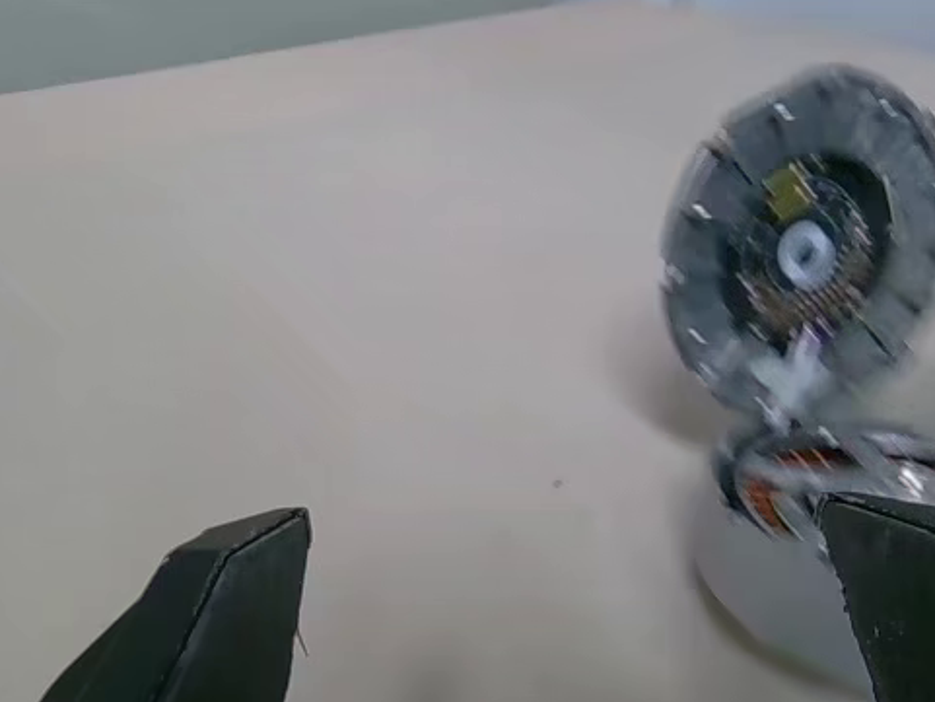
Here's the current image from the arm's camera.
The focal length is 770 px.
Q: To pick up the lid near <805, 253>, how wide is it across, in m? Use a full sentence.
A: The lid near <805, 253> is roughly 0.07 metres across.
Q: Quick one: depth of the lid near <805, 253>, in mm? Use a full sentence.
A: Measured from the camera, the lid near <805, 253> is 195 millimetres away.
